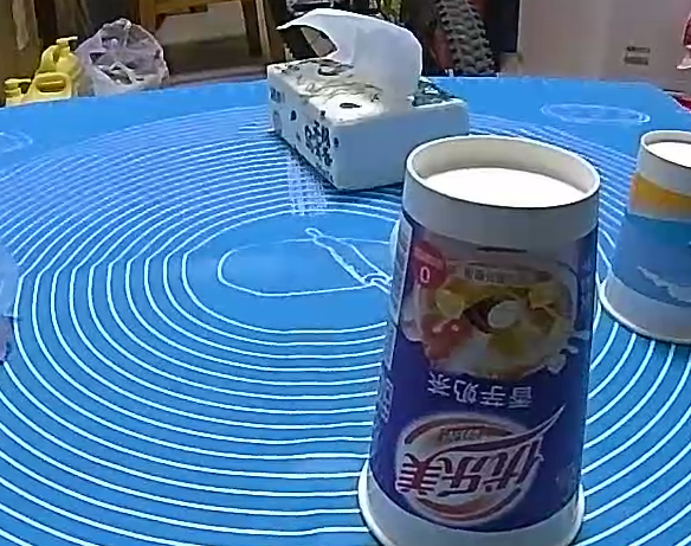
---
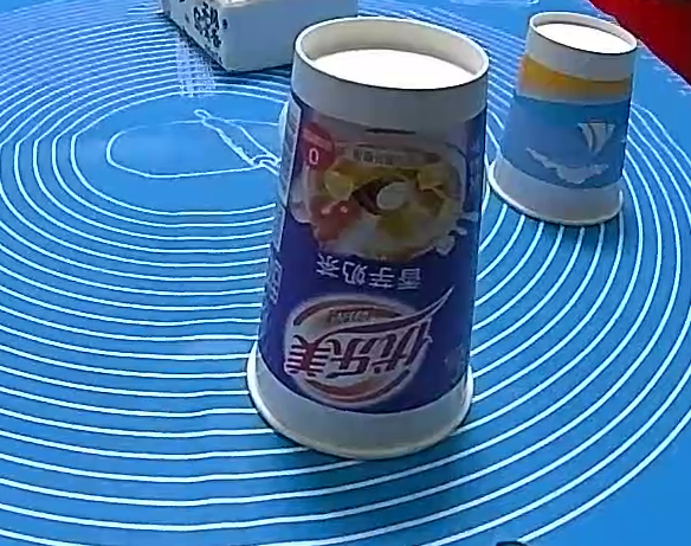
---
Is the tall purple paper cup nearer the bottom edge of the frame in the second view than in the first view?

no

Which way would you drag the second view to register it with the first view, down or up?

down

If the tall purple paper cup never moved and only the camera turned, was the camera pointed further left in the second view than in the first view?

no

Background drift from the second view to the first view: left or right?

right

